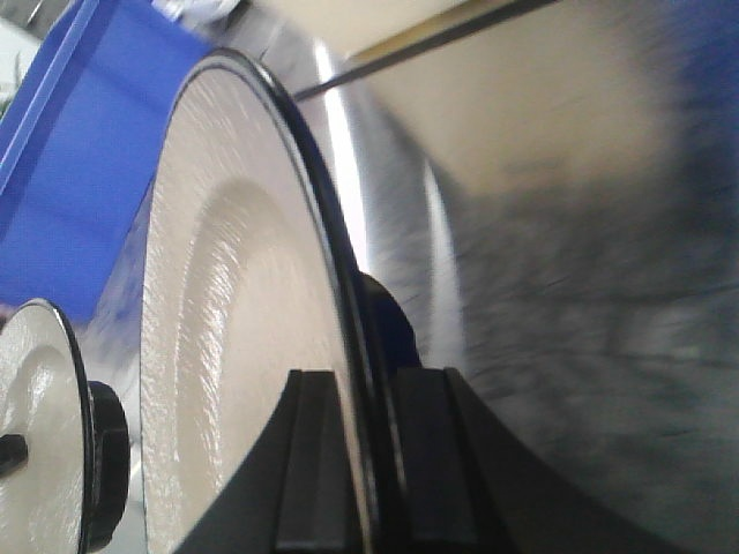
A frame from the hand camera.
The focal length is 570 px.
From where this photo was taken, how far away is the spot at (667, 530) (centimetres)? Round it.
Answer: Estimated at 20 cm.
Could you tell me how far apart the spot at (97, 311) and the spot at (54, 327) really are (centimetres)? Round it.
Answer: About 39 cm.
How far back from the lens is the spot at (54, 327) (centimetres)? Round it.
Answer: The depth is 37 cm.
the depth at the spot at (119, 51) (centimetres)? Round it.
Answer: It's roughly 65 cm from the lens.
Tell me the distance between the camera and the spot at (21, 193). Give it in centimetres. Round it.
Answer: About 63 cm from the camera.
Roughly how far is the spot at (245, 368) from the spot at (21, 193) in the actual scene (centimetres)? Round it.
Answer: My estimate is 56 cm.
